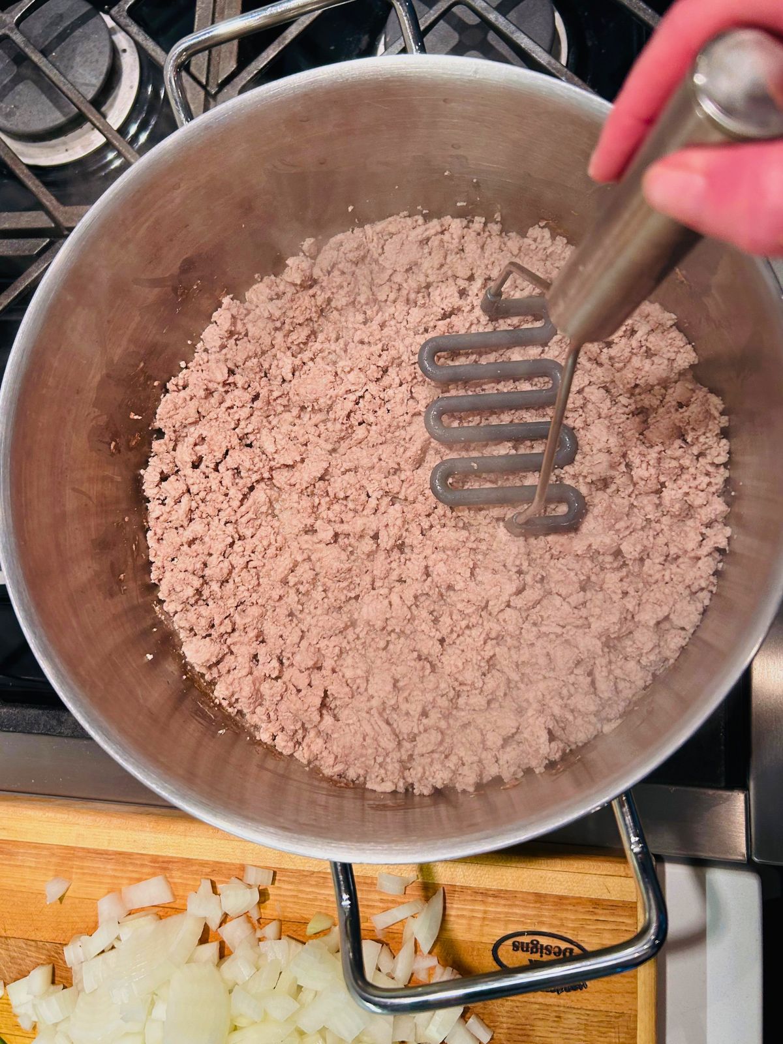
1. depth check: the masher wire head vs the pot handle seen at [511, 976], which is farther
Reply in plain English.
Between the masher wire head and the pot handle seen at [511, 976], the one lying at greater depth is the masher wire head.
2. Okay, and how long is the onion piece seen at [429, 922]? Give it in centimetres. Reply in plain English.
The overall length of the onion piece seen at [429, 922] works out to 2.7 cm.
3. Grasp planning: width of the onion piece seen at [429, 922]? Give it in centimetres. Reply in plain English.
The width of the onion piece seen at [429, 922] is 1.0 cm.
